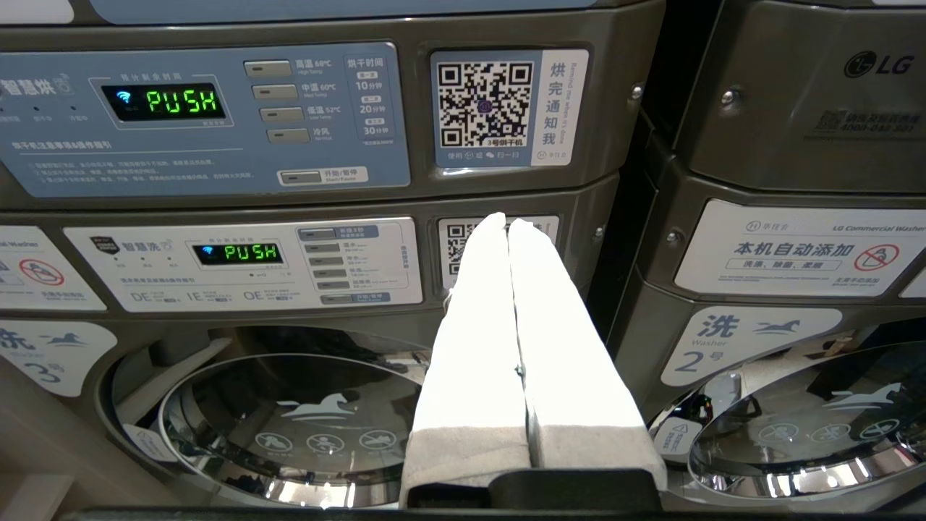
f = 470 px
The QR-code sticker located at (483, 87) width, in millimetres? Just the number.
61

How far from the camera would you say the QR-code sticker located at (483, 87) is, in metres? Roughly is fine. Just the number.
0.31

